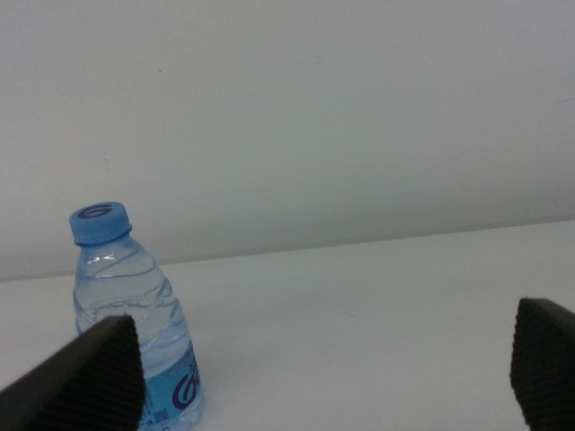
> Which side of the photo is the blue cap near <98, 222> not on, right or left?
right
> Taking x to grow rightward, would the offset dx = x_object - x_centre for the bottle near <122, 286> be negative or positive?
negative
